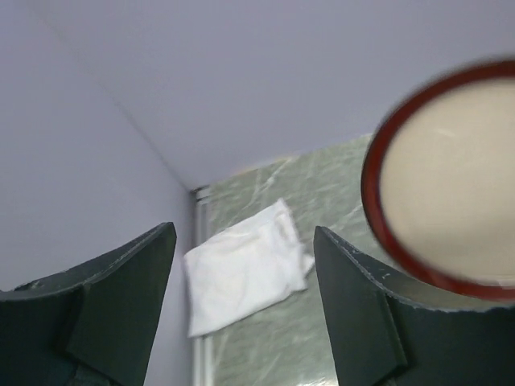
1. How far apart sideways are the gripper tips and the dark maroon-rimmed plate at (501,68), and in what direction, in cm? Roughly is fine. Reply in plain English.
Close to 19 cm to the right.
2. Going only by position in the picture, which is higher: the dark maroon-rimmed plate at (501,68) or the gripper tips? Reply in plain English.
The dark maroon-rimmed plate at (501,68) is higher in the picture.
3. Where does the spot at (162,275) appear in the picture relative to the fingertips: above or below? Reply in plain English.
In the picture, the spot at (162,275) is below the fingertips.
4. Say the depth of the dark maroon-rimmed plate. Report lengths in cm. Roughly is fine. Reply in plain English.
The depth is 24 cm.
